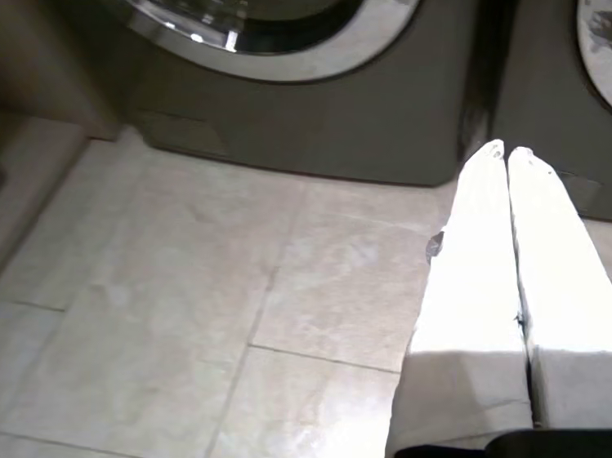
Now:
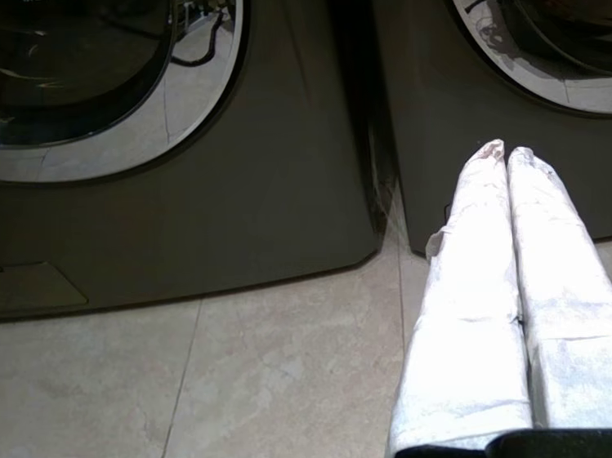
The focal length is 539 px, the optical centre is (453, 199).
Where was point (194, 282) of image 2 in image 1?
[310, 165]
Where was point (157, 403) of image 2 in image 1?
[268, 248]
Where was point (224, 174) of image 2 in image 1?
[360, 101]
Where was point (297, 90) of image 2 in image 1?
[436, 59]
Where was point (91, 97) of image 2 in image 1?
[284, 26]
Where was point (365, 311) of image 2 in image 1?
[432, 225]
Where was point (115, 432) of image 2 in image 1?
[238, 259]
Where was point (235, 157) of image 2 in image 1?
[373, 92]
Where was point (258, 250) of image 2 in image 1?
[365, 157]
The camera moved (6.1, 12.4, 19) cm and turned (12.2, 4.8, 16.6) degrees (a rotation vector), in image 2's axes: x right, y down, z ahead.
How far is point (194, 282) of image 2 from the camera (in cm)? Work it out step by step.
Match in image 1: (310, 165)
Lens distortion: small
Without the rotation = (310, 165) rotated by (-12.2, -4.8, -16.6) degrees = (271, 331)
Disparity in x = 271 − 194 = 77 px
Pixels from centre = 271 − 453 = -182 px
Depth = (focal length × move right − pixels from centre × move ahead) ÷ disparity = (539 × 6.1 − (-182) × 19) ÷ 77 = (3287.9 − (-3458)) ÷ 77 = 6745.9 ÷ 77 = 87.6 cm
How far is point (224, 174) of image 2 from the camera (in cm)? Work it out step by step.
Match in image 1: (360, 101)
Lens distortion: small
Without the rotation = (360, 101) rotated by (-12.2, -4.8, -16.6) degrees = (306, 252)
Disparity in x = 306 − 224 = 82 px
Pixels from centre = 306 − 453 = -147 px
Depth = (focal length × move right − pixels from centre × move ahead) ÷ disparity = (539 × 6.1 − (-147) × 19) ÷ 82 = (3287.9 − (-2793)) ÷ 82 = 6080.9 ÷ 82 = 74.2 cm
